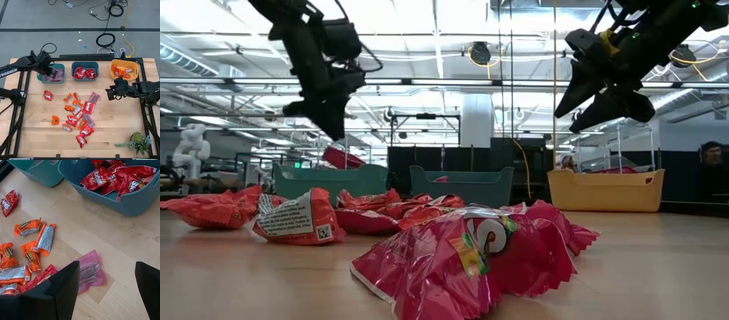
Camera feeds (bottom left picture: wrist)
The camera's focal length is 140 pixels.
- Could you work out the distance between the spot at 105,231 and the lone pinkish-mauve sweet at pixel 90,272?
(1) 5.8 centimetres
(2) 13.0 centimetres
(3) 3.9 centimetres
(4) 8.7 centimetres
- 4
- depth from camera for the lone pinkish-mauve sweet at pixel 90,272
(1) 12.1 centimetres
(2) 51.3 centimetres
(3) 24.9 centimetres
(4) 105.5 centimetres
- 3
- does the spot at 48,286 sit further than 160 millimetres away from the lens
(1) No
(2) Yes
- 1
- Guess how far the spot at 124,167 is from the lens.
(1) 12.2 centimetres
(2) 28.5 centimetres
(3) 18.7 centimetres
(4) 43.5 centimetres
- 2
